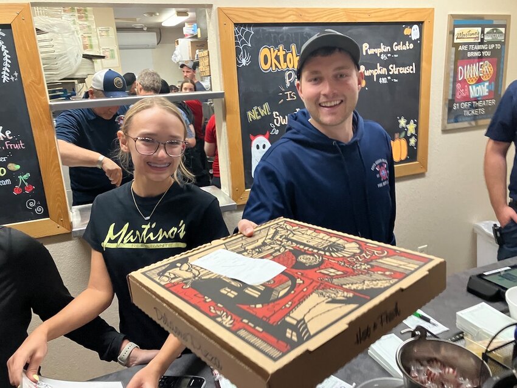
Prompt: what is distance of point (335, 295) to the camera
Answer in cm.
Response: Estimated at 86.3 centimetres.

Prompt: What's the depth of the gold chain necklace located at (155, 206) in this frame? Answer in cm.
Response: Around 136.6 centimetres.

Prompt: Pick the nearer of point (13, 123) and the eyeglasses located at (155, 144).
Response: The eyeglasses located at (155, 144), it seems.

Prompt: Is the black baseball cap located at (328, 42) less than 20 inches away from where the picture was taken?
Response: no

